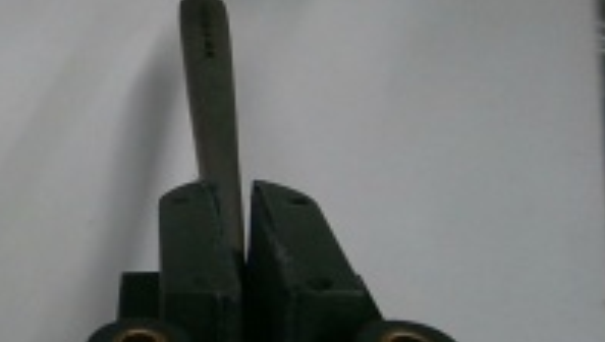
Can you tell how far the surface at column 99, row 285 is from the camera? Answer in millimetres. 157 mm
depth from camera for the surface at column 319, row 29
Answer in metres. 0.228 m
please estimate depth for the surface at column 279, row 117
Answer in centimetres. 20.2 cm
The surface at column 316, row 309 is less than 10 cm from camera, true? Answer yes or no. Yes
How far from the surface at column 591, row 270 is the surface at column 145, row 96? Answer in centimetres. 13.2 cm
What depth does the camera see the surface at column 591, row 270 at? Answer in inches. 7.6 in
